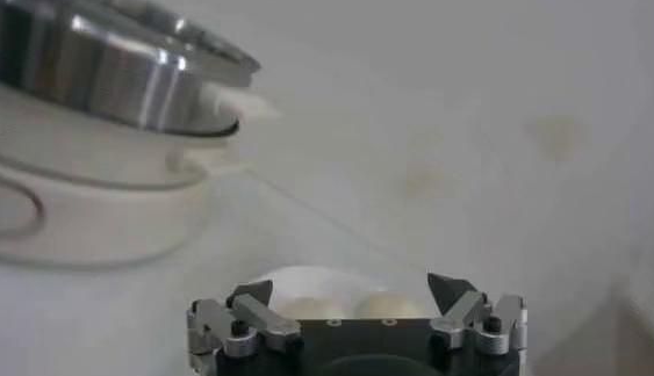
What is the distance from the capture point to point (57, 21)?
257 millimetres

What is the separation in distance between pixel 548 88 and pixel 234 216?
1.757ft

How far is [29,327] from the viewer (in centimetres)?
28.0

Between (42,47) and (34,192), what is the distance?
4.35 inches

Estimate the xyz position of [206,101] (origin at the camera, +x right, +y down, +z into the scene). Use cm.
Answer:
(-10.4, -7.4, 33.4)

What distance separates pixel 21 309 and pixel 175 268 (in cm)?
14.0

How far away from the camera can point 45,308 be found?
301 mm

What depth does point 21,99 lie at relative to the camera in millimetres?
269

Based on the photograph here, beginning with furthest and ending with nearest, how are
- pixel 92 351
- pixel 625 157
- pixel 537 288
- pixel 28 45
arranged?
pixel 537 288, pixel 625 157, pixel 92 351, pixel 28 45

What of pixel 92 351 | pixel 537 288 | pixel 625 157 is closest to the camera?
pixel 92 351

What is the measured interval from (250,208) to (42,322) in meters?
0.356

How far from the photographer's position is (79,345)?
285 millimetres

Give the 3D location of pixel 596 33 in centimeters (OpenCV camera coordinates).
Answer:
(41.3, -23.7, 57.8)

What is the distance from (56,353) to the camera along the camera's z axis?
27.2 centimetres

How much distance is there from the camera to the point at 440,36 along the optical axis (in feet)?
2.081

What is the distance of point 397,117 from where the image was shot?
67.4 centimetres

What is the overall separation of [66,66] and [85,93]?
0.065 ft

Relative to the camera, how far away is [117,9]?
491mm

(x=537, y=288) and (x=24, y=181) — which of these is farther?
(x=537, y=288)

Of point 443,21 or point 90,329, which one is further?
point 443,21

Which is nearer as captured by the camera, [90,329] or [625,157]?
[90,329]

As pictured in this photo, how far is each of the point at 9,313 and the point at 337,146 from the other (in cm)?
52.2

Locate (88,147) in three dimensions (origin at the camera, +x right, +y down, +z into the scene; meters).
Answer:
(-0.183, -0.031, 0.299)
